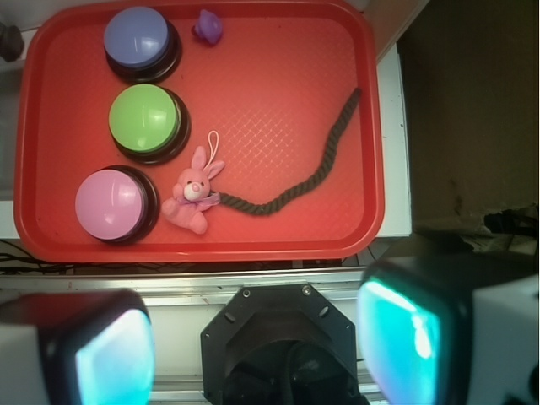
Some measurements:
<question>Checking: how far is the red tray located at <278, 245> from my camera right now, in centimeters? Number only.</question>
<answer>30.5</answer>
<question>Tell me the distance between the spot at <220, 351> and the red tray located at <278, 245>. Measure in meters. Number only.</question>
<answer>0.121</answer>
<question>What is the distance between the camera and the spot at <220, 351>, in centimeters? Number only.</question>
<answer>26.0</answer>
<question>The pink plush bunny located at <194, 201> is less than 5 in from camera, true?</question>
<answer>Nope</answer>
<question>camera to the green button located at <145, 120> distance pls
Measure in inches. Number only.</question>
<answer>11.1</answer>
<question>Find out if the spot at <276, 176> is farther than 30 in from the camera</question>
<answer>Nope</answer>
